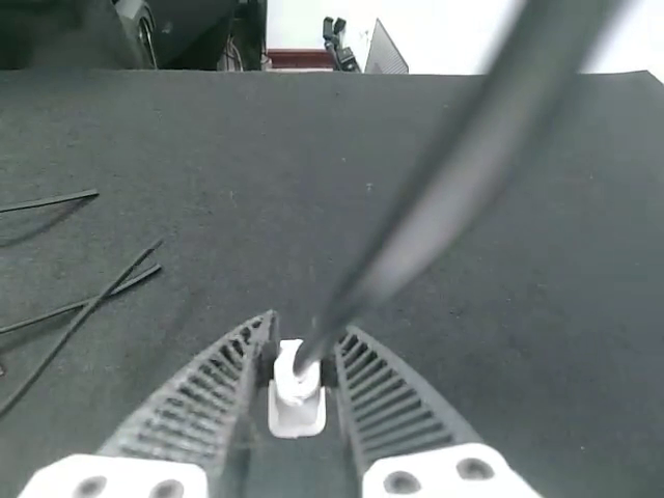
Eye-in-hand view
camera distance difference point (606, 197) vs point (618, 424) (millimetres):
97
depth at point (541, 367) (millimetres):
261
depth at point (70, 416) (millimetres):
223
distant one of point (87, 357), point (641, 89):
point (641, 89)
range point (641, 89) to point (70, 416) (millimetres):
511
dist point (606, 197) to point (618, 424) (millimetres):
168
point (461, 350) depth value (millimetres):
259
